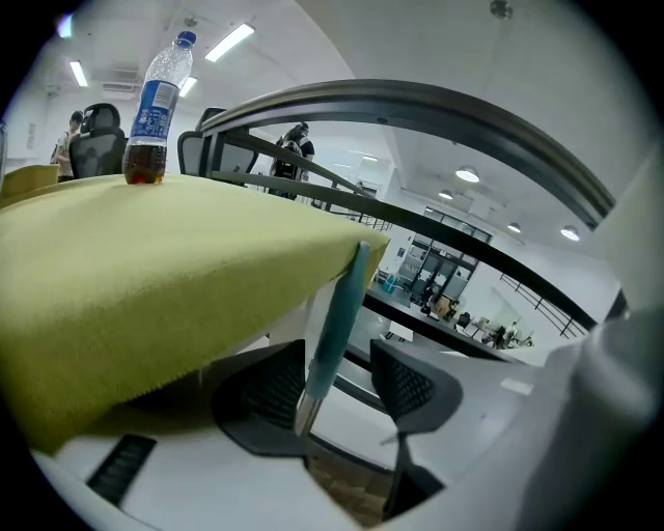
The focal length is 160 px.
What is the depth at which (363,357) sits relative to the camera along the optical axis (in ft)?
1.22

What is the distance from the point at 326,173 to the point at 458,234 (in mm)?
1389

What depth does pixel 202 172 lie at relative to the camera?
50.7 centimetres

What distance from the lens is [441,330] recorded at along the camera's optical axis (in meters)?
0.25

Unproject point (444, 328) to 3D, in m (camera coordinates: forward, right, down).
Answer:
(0.261, 0.217, 0.127)

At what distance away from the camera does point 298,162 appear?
1.00 meters

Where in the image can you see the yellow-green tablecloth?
(156, 271)

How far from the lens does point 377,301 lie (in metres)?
0.30

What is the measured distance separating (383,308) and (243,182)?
501mm

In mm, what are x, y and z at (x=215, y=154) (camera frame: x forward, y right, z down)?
(443, -463, -429)

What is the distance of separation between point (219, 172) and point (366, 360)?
776 mm

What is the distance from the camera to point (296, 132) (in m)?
1.42

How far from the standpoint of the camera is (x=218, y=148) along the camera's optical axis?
44.2cm

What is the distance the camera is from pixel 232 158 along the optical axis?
0.75 meters

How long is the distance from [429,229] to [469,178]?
3.76 metres
